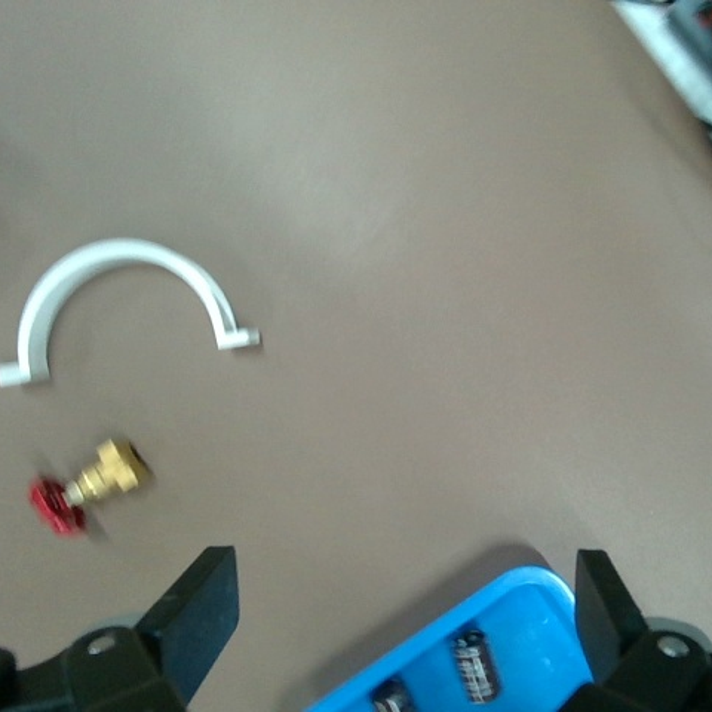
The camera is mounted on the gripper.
The off-center distance of the white curved clip near (x=129, y=251) from the gripper centerline is 237 mm to the left.
The lateral correction needed for the red handle near (x=57, y=506) is to the left.
The forward distance from the fingertips along the approach axis to the red handle near (x=57, y=506) is 263 mm.
Depth-wise, along the approach, the white curved clip near (x=129, y=251) lies in front of the fingers by 298 mm.
